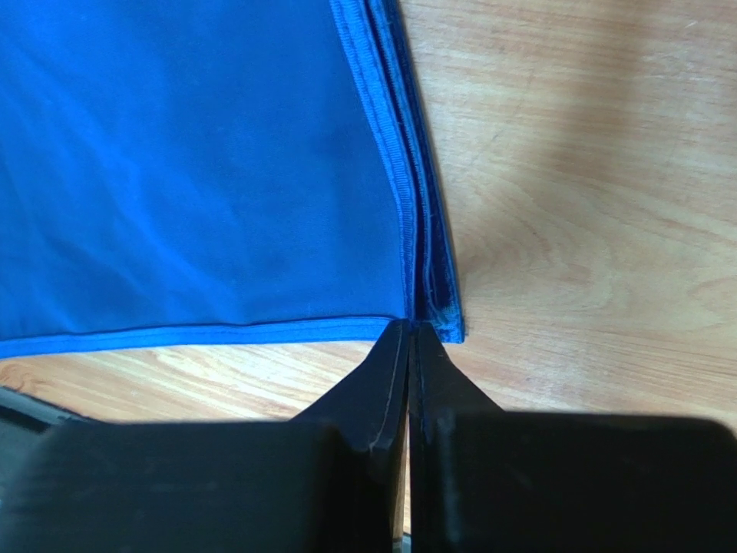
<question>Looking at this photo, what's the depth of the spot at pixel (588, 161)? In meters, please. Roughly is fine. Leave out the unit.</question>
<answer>0.12</answer>
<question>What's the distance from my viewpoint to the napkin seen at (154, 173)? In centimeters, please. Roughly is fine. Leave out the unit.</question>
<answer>18</answer>
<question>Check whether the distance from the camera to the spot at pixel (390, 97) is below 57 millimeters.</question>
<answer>no</answer>
